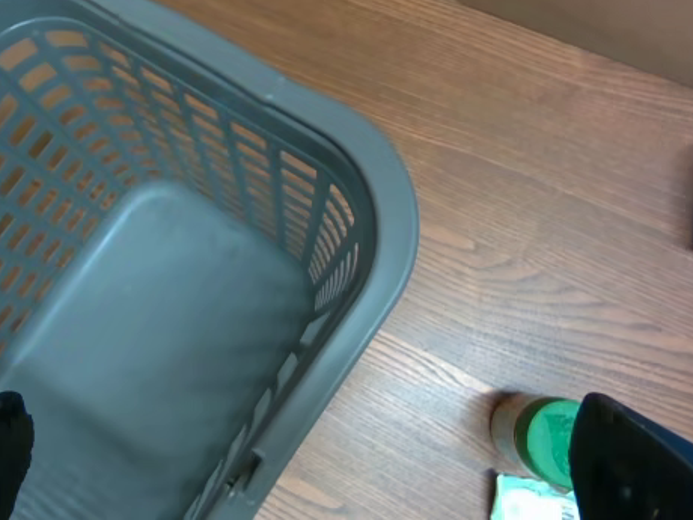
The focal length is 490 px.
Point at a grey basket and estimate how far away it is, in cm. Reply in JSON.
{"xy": [106, 225], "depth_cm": 50.4}
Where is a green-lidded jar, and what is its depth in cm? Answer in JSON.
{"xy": [532, 422], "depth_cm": 37.7}
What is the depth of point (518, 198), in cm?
50.4
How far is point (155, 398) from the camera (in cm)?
46.7
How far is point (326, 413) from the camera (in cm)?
47.2
